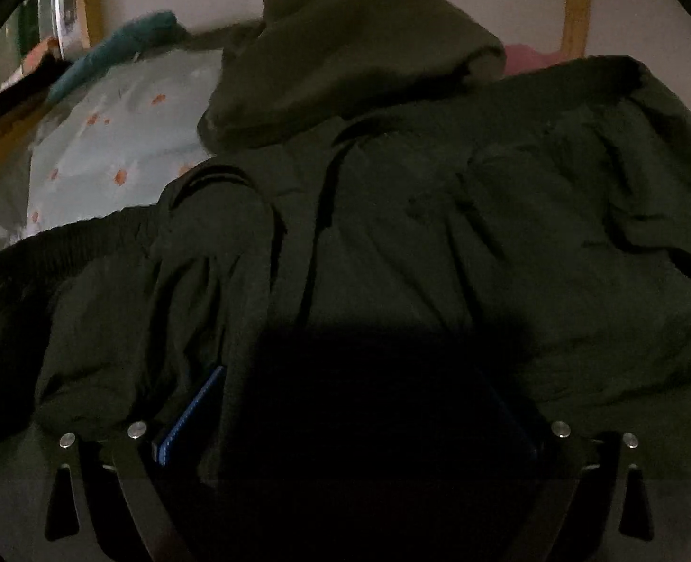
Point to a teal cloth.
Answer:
(116, 46)

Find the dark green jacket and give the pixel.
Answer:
(401, 240)

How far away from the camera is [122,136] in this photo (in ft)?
0.94

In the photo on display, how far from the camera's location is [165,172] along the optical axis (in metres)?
0.29

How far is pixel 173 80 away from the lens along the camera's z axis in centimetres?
32.8

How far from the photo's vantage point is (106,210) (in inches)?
10.59

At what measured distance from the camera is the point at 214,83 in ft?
1.08

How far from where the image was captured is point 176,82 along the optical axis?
1.069ft

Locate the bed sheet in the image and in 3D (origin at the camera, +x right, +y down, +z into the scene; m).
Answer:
(131, 132), at (-0.304, -0.214, 0.290)

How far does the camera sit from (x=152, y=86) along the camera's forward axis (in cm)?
31.9

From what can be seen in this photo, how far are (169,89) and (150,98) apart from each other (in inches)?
1.33

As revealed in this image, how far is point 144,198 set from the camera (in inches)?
11.01

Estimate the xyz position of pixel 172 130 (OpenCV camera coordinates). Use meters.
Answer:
(-0.230, -0.202, 0.301)

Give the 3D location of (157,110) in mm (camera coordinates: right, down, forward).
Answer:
(-272, -248, 302)
